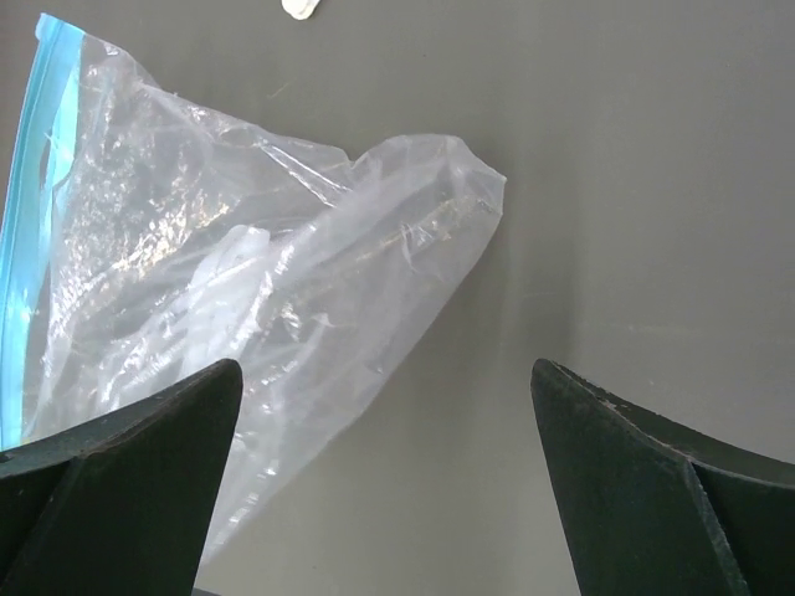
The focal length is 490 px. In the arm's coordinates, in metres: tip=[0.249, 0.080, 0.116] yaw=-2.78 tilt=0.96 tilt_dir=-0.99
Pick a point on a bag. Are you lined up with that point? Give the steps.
Bag: at (196, 236)
Where the gripper would land if it went straight down: (448, 352)
Gap right in the picture ≈ -0.136 m
Gap up in the picture ≈ 0.062 m
Picture right, in the arm's axes = (cos(yaw), sin(yaw)) = (cos(-2.78), sin(-2.78)) = (-0.935, -0.354)
Picture up, in the arm's axes = (-sin(yaw), cos(yaw)) = (0.354, -0.935)
Move = gap right * picture right + gap up * picture up = -0.136 * (-0.935, -0.354) + 0.062 * (0.354, -0.935) = (0.149, -0.010) m
New position = tip + move = (0.249, 0.080) + (0.149, -0.010) = (0.398, 0.070) m
Length of the move = sqrt(0.149^2 + (-0.010)^2) = 0.149 m
Lined up (within 0.02 m)? 0.149 >= 0.02, so no
